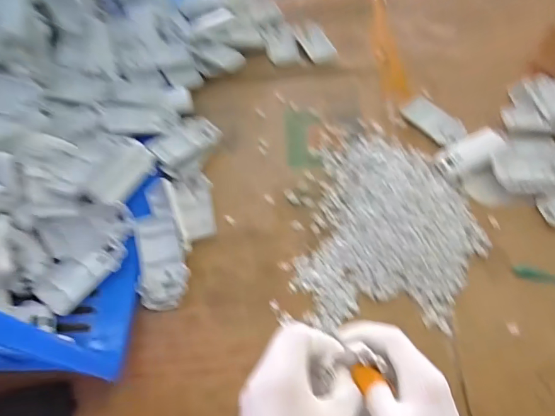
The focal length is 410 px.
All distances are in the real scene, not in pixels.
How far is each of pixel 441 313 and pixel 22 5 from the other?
67.0 cm

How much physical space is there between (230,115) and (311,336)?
0.39 metres

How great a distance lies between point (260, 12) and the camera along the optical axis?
28.91 inches

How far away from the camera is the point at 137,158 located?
1.742 feet

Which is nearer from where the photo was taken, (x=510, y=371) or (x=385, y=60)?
(x=510, y=371)

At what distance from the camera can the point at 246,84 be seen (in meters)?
0.64

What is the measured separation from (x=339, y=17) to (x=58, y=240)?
1.858ft

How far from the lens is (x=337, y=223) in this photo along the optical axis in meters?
0.51

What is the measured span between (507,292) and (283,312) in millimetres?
259

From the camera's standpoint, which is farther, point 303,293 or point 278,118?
point 278,118

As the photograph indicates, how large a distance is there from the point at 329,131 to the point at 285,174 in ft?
0.31

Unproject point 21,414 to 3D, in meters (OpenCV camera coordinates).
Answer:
(-0.262, 0.212, 0.438)

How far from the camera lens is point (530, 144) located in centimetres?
53.0

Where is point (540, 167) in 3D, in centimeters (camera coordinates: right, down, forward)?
(34.2, -5.3, 50.9)

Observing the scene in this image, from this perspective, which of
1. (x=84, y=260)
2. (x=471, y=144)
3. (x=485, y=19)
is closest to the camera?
(x=84, y=260)

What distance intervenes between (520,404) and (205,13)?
699 millimetres

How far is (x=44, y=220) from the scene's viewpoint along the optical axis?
1.556 feet

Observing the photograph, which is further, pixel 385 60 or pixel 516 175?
pixel 385 60

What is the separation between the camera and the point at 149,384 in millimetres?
449

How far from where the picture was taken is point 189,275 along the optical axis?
0.49 metres

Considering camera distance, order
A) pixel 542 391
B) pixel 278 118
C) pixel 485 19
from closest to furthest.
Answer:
pixel 542 391 < pixel 278 118 < pixel 485 19

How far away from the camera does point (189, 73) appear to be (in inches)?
24.80

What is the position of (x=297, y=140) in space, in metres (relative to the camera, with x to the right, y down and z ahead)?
(0.029, -0.097, 0.583)
